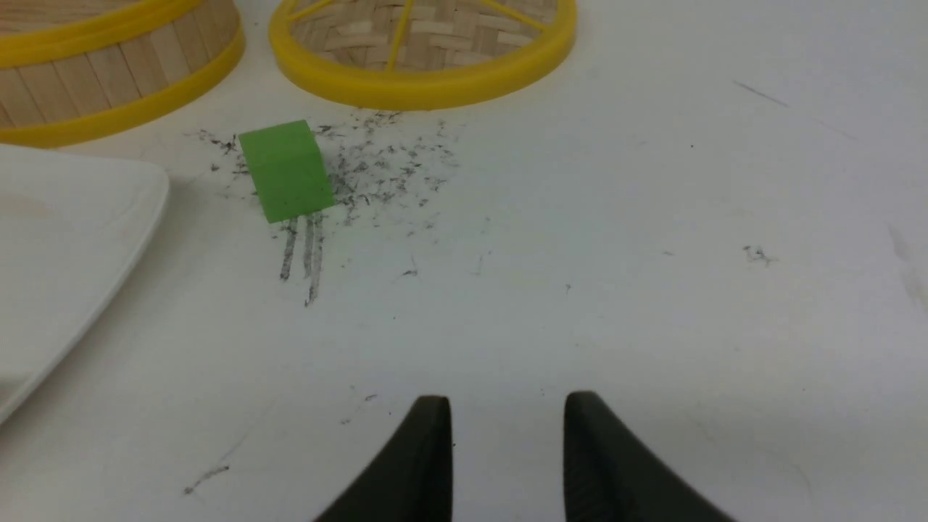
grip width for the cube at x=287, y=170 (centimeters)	4
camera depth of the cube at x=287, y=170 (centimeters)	32
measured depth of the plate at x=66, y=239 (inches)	13
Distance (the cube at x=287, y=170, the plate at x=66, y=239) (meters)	0.11
